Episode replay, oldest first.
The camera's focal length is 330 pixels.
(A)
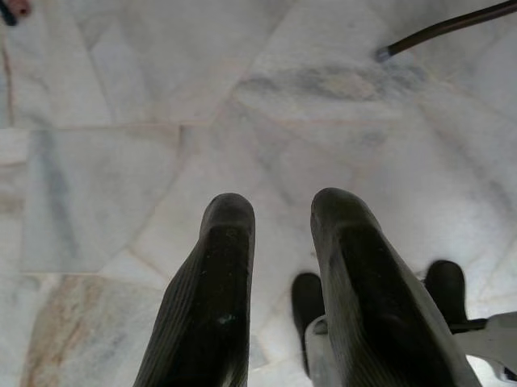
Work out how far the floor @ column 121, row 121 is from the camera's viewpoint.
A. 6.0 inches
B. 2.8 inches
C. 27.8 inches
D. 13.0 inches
C
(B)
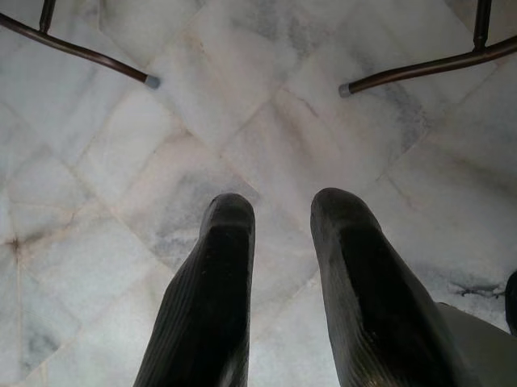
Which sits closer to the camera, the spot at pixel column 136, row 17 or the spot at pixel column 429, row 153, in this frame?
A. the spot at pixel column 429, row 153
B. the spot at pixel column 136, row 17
A
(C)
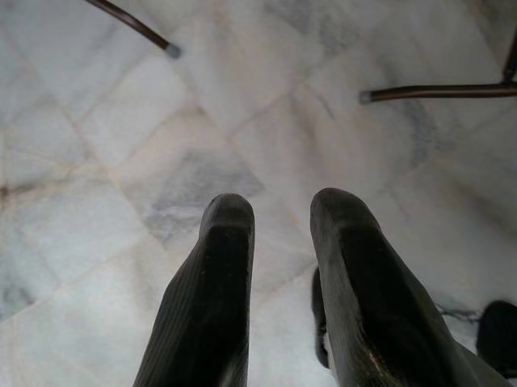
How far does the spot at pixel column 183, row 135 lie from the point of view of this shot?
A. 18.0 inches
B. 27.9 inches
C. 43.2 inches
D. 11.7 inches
B
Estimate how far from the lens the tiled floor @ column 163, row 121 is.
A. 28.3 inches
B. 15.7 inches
A
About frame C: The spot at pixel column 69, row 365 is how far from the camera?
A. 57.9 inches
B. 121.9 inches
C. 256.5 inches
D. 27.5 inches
D
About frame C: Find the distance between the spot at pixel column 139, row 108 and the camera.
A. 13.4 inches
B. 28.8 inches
B
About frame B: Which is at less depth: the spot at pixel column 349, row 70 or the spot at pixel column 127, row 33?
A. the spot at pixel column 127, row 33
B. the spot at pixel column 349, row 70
B
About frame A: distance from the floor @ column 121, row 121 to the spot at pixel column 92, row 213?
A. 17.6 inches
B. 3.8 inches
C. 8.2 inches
C
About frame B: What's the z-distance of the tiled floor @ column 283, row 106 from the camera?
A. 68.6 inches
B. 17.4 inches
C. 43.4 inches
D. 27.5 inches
D
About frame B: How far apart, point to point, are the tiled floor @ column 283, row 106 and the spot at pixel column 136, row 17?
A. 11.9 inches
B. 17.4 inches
B
